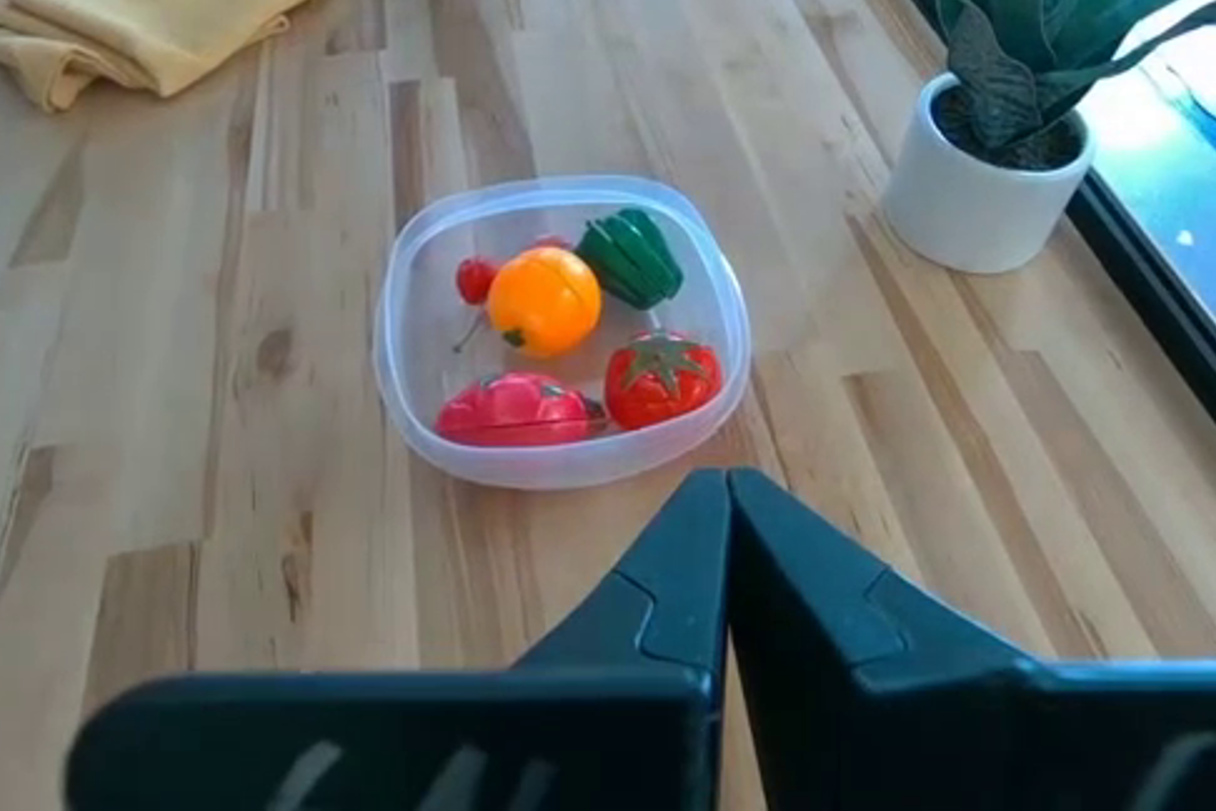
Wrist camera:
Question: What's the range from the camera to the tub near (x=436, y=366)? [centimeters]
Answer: 42.9 cm

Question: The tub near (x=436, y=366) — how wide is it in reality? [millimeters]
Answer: 194 mm

